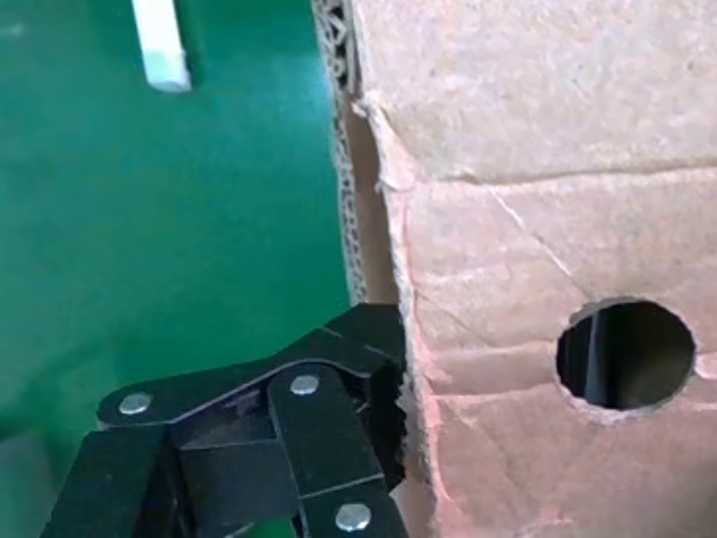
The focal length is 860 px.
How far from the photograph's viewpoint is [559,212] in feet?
0.35

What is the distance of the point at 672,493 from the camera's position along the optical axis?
118mm

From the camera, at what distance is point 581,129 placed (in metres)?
0.10

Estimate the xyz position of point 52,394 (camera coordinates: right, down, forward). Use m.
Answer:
(-0.634, 0.264, 1.964)

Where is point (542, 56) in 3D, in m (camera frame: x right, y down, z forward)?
(0.022, -0.026, 0.102)

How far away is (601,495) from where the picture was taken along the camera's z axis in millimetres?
120

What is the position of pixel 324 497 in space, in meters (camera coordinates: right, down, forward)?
(-0.003, 0.026, 0.101)

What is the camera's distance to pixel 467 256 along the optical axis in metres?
0.11

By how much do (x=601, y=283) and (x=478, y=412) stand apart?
1.00 inches

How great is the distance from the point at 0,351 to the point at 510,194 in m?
2.02

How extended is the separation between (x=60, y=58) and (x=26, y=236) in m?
0.40

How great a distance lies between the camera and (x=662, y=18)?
97 millimetres

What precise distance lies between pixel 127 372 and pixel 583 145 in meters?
1.81

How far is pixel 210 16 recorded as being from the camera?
4.444 ft

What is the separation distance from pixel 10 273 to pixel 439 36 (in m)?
1.87

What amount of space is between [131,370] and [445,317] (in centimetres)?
177.7

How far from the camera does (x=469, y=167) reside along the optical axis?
10.8 centimetres

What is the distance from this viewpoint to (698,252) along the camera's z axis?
10.5cm
